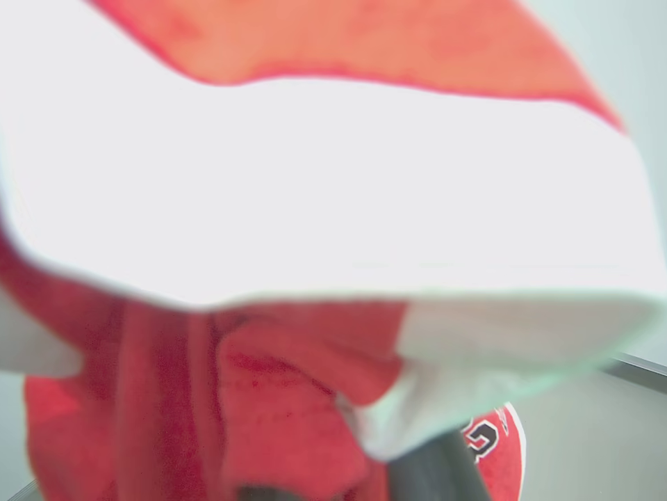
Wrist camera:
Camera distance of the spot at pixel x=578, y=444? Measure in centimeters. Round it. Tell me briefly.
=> 53 cm.
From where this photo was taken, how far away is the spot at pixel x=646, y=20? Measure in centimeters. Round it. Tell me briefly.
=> About 39 cm.
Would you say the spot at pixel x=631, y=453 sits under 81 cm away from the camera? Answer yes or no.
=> Yes.
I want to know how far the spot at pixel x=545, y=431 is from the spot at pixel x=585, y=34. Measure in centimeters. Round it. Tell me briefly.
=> Straight line: 62 cm.
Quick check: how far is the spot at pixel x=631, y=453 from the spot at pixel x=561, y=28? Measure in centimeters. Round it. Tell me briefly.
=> Roughly 66 cm.
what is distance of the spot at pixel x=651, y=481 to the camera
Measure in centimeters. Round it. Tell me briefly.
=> That's 45 cm.
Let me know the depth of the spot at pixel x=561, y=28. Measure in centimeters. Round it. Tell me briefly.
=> 44 cm from the camera.
